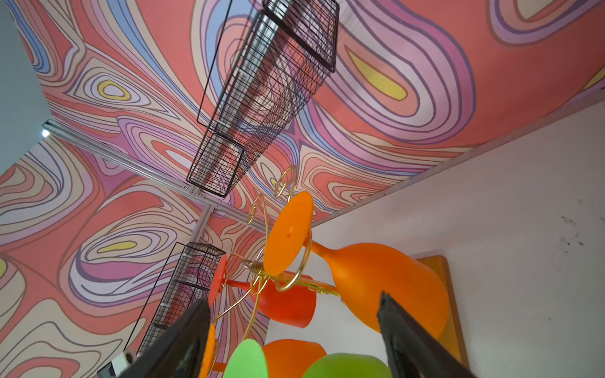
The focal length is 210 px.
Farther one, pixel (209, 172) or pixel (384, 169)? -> pixel (209, 172)
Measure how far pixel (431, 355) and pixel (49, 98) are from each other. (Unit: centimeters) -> 102.0
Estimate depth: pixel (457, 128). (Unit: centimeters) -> 42.6
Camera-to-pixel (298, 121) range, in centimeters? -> 51.7
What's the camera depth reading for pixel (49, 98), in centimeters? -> 64.6
